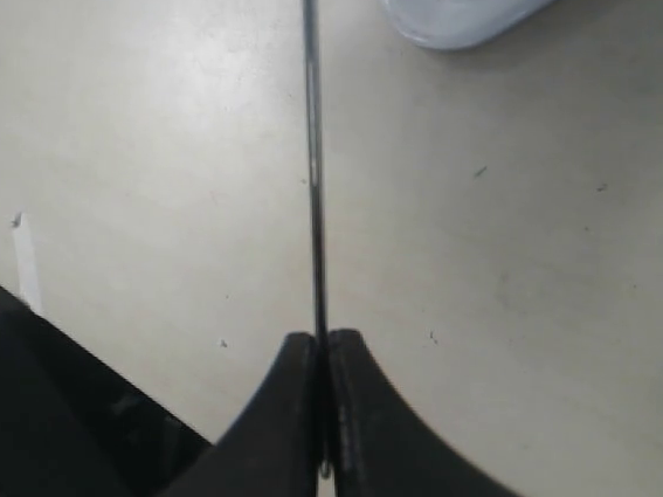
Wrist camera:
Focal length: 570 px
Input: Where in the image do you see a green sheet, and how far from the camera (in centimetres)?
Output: not found
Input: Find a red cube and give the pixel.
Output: not visible
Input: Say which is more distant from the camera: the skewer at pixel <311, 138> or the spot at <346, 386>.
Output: skewer at pixel <311, 138>
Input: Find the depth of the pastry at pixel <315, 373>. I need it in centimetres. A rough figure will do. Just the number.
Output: not in the image
